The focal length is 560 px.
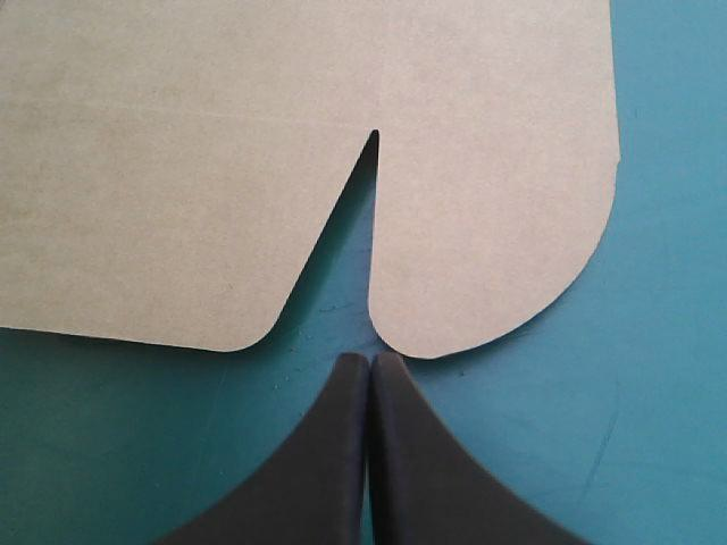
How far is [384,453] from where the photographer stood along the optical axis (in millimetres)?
84

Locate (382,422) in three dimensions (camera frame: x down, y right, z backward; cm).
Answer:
(2.9, 0.3, -9.1)

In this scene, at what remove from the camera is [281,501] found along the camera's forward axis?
0.222 ft

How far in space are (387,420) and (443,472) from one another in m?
0.016

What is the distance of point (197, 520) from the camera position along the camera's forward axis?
0.063 meters

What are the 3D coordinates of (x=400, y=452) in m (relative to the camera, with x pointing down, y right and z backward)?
(0.030, 0.005, -0.081)

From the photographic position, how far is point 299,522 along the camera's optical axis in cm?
6.2

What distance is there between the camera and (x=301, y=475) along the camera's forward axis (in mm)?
74

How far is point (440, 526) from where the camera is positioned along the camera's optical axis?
62 millimetres

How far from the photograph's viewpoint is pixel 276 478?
0.240 ft

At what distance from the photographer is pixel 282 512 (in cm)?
6.5

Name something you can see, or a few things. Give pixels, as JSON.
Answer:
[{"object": "lid", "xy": [172, 172]}, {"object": "narrow notch", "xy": [362, 182]}, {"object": "rounded ear", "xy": [490, 227]}]
